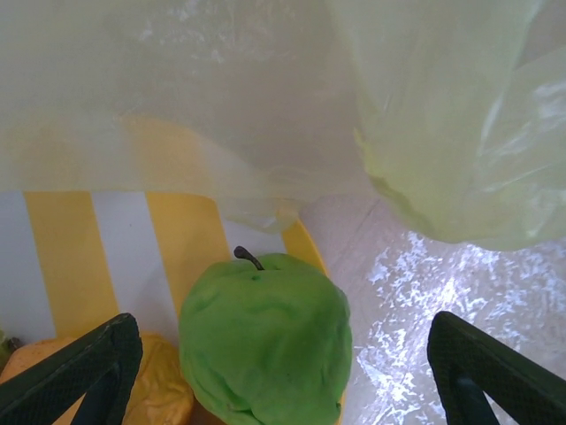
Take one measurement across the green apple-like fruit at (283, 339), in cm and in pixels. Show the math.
True size ≈ 6.2 cm
Opposite edges: (179, 339), (351, 339)
Size in the image = 351 - 179 = 172 px
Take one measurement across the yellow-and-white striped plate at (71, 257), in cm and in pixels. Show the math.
True size ≈ 7.2 cm
Opposite edges: (161, 193), (161, 334)
Size in the image = 334 - 193 = 141 px
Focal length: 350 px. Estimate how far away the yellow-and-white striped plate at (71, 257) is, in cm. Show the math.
Depth = focal length × true size / size in the image = 350 × 7.2 / 141 = 17.9 cm
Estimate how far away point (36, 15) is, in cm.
19.3
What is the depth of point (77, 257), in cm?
18.0
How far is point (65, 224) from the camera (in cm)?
18.1
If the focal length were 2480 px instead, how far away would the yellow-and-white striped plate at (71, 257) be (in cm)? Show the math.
Depth = focal length × true size / size in the image = 2480 × 7.2 / 141 = 126.6 cm
